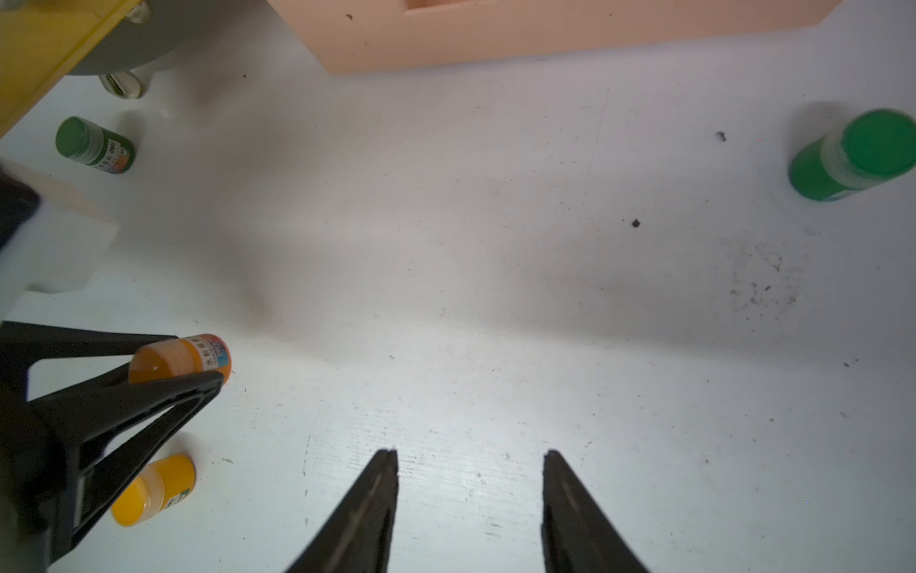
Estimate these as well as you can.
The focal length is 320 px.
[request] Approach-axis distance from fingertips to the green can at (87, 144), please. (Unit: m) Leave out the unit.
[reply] 0.217
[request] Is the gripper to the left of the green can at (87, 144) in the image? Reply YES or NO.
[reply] NO
